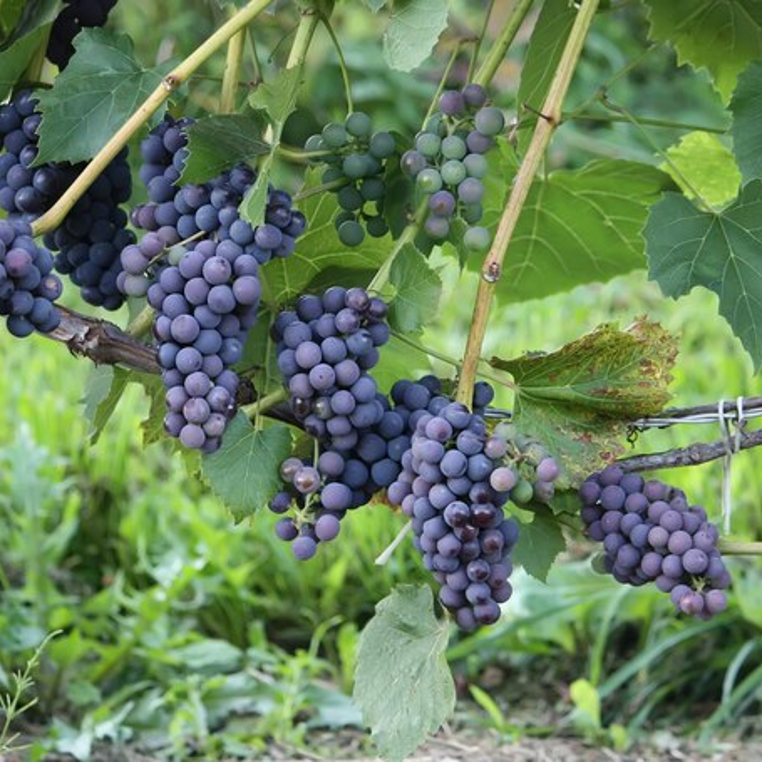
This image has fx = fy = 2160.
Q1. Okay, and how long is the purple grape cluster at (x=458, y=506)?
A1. 0.14 m

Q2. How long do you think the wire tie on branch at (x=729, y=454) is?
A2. 0.09 m

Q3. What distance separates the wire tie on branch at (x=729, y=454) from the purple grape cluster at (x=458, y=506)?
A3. 0.22 m

